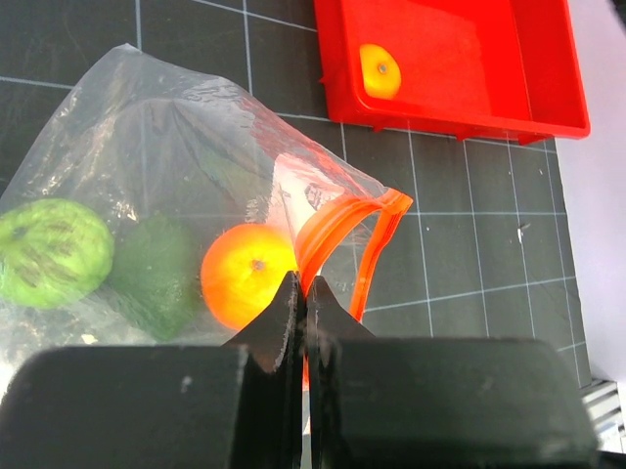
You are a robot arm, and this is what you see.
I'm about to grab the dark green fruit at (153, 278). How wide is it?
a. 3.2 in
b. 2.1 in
a
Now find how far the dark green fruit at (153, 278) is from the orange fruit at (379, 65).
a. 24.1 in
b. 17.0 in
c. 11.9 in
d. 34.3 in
c
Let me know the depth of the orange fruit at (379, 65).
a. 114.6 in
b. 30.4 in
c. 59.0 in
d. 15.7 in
d
